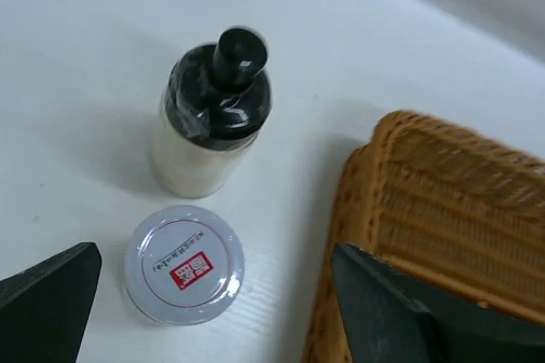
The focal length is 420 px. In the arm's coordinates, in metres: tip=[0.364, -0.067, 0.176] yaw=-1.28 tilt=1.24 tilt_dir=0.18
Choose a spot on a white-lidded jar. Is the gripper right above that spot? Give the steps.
White-lidded jar: pixel (184, 266)
Spot straight below the gripper: (177, 282)
Gap right in the picture: about 0.003 m
Gap up in the picture: about 0.009 m
Picture right, in the arm's axes = (cos(yaw), sin(yaw)) = (cos(-1.28), sin(-1.28)) = (0.287, -0.958)
Picture up, in the arm's axes = (-sin(yaw), cos(yaw)) = (0.958, 0.287)
Move = gap right * picture right + gap up * picture up = 0.003 * (0.287, -0.958) + 0.009 * (0.958, 0.287) = (0.009, 0.000) m
Target = tip + move = (0.364, -0.067) + (0.009, 0.000) = (0.373, -0.067) m
Distance to move = sqrt(0.009^2 + 0.000^2) = 0.009 m
Lined up (within 0.02 m)? 0.009 < 0.02, so yes
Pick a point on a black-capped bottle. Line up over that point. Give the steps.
Black-capped bottle: pixel (215, 103)
Spot straight below the gripper: (177, 282)
Gap right in the picture: about 0.011 m
Gap up in the picture: about 0.091 m
Picture right, in the arm's axes = (cos(yaw), sin(yaw)) = (cos(-1.28), sin(-1.28)) = (0.287, -0.958)
Picture up, in the arm's axes = (-sin(yaw), cos(yaw)) = (0.958, 0.287)
Move = gap right * picture right + gap up * picture up = 0.011 * (0.287, -0.958) + 0.091 * (0.958, 0.287) = (0.090, 0.016) m
Target = tip + move = (0.364, -0.067) + (0.090, 0.016) = (0.454, -0.051) m
Distance to move = sqrt(0.090^2 + 0.016^2) = 0.091 m
Lined up before the move (within 0.02 m)? 0.091 >= 0.02, so no
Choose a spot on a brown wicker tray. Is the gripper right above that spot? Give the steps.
Brown wicker tray: pixel (473, 212)
Spot straight below the gripper: (177, 282)
Gap right in the picture: about 0.281 m
Gap up in the picture: about 0.087 m
Picture right, in the arm's axes = (cos(yaw), sin(yaw)) = (cos(-1.28), sin(-1.28)) = (0.287, -0.958)
Picture up, in the arm's axes = (-sin(yaw), cos(yaw)) = (0.958, 0.287)
Move = gap right * picture right + gap up * picture up = 0.281 * (0.287, -0.958) + 0.087 * (0.958, 0.287) = (0.164, -0.244) m
Target = tip + move = (0.364, -0.067) + (0.164, -0.244) = (0.528, -0.311) m
Distance to move = sqrt(0.164^2 + (-0.244)^2) = 0.294 m
Lined up (within 0.02 m)? 0.294 >= 0.02, so no
